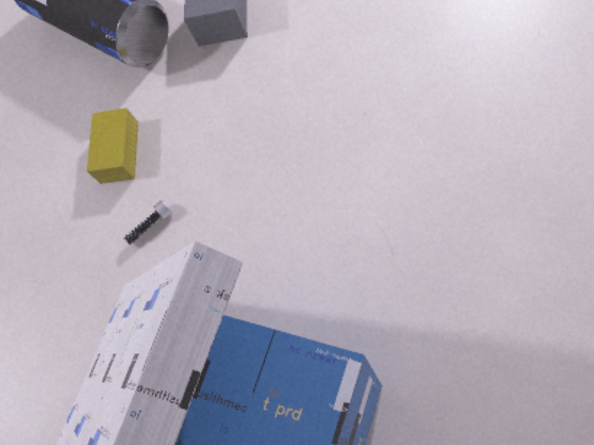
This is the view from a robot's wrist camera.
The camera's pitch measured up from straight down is 28°.
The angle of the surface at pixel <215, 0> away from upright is 90°.
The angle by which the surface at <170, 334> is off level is 39°.
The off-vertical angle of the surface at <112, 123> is 90°.
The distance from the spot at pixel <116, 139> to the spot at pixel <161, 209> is 68 mm.
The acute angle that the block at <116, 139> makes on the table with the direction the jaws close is 87°.
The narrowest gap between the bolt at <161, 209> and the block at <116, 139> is 36 mm.
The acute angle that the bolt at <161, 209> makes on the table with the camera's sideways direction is 41°.
